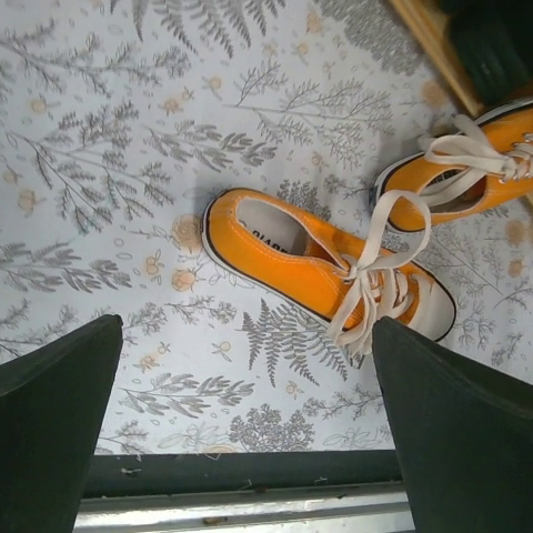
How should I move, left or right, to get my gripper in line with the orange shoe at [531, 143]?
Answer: Right.
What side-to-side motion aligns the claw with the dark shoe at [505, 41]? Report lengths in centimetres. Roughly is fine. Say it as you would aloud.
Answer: Right: twenty-two centimetres.
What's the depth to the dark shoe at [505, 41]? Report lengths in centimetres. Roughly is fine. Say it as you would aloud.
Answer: Thirty-six centimetres.
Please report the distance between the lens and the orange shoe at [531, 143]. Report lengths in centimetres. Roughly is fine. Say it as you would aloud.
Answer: Thirty-nine centimetres.
